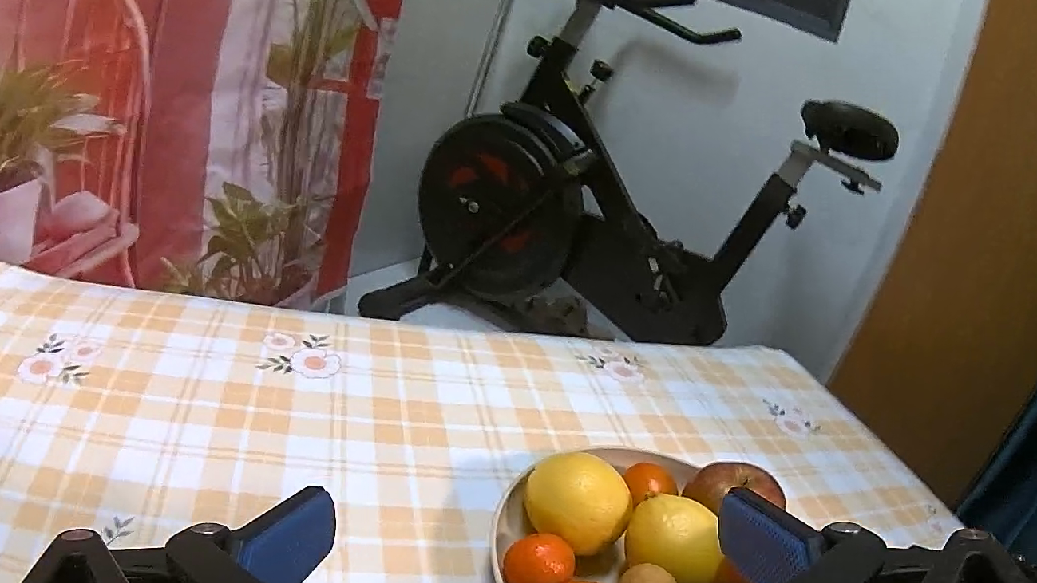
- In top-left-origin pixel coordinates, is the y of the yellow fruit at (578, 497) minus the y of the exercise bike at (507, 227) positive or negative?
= positive
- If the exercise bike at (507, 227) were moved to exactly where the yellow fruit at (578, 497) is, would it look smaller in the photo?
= no
